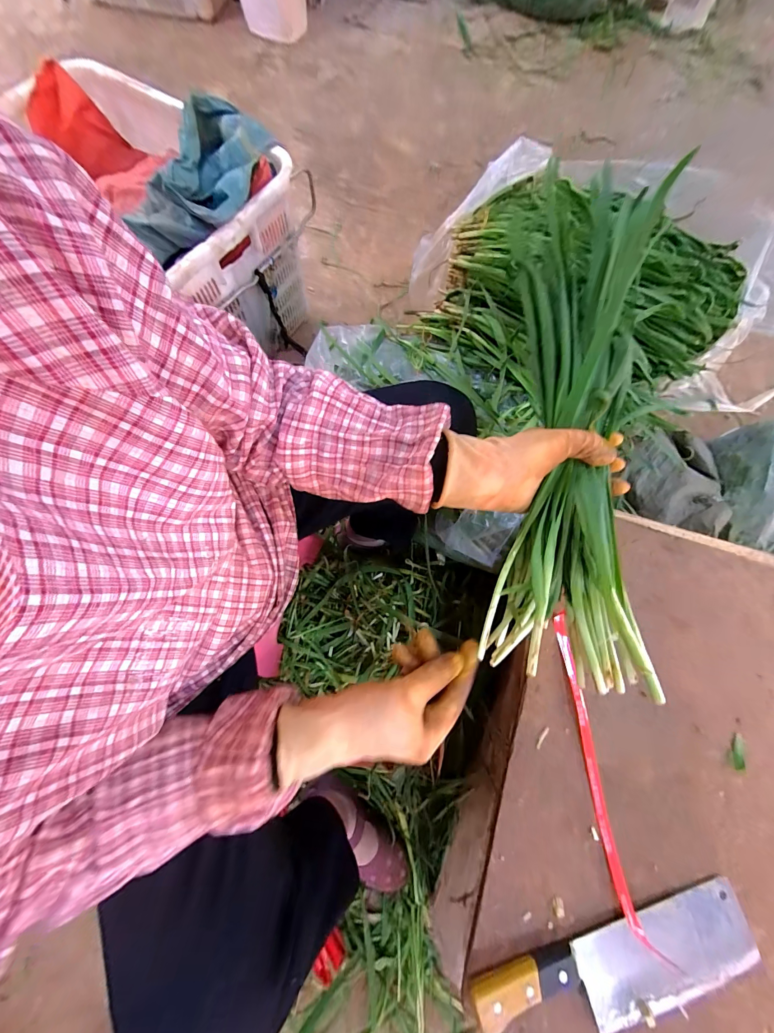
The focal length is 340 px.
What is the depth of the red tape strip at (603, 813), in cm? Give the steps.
Edges: (553, 622), (662, 963)
True size ≈ 37.5 cm
Size in the image = √((662 − 553)² + (963 − 622)²) = 358 px
Depth = focal length × true size / size in the image = 340 × 37.5 / 358 = 35.6 cm
